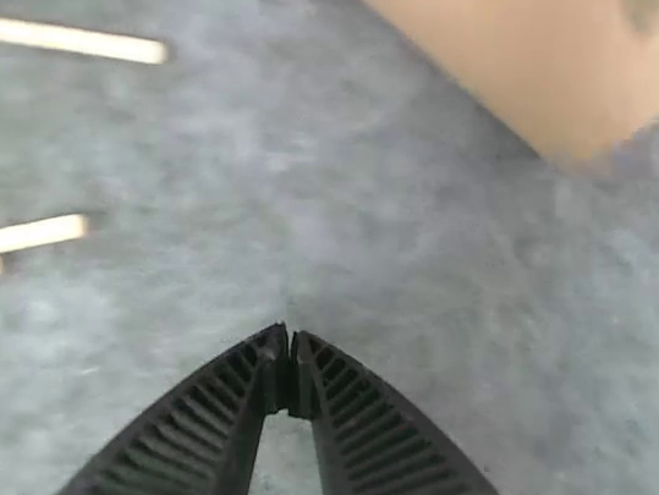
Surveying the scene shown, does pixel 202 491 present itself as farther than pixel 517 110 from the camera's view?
No

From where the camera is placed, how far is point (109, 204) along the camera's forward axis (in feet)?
0.456

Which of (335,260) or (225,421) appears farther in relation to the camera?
(335,260)

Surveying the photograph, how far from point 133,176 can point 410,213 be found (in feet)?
0.231

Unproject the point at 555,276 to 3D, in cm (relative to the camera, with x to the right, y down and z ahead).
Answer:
(5.7, 0.7, 13.9)

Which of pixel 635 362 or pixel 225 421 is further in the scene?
pixel 635 362

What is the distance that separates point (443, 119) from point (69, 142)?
0.095 m

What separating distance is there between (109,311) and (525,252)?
0.105 meters

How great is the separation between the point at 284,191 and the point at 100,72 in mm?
57

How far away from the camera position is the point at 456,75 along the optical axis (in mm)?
134

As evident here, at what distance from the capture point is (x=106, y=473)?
3.29 inches

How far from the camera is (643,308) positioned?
13.9cm

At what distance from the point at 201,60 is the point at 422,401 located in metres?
0.104

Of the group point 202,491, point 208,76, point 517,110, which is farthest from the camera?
point 208,76

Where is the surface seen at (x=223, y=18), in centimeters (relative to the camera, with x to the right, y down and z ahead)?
(-2.8, -6.0, 14.6)

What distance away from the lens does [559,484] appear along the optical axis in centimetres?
13.4

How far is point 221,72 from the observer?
5.68 inches

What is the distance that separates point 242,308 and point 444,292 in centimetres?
5.1

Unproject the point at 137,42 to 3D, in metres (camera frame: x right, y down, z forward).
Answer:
(-0.049, -0.053, 0.143)

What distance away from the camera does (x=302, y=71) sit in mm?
144

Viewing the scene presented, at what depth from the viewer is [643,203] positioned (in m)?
0.141

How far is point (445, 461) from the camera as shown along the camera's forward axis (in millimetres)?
88

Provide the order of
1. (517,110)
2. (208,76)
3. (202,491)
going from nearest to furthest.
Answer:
(202,491) → (517,110) → (208,76)
